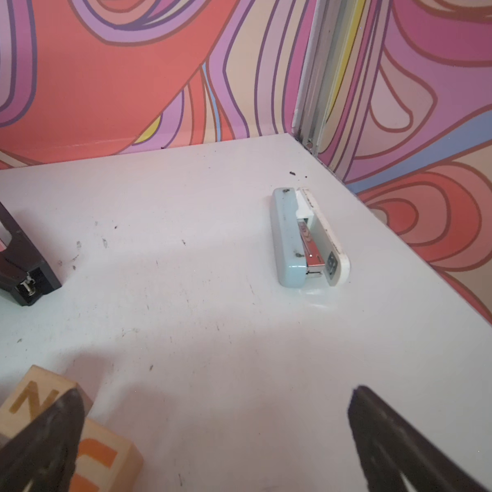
To grasp the black stapler @ (x=4, y=255), the jaws have to slide left.
Taken left-right from the claw, the light blue stapler @ (x=307, y=238) is located 0.07 m to the right.
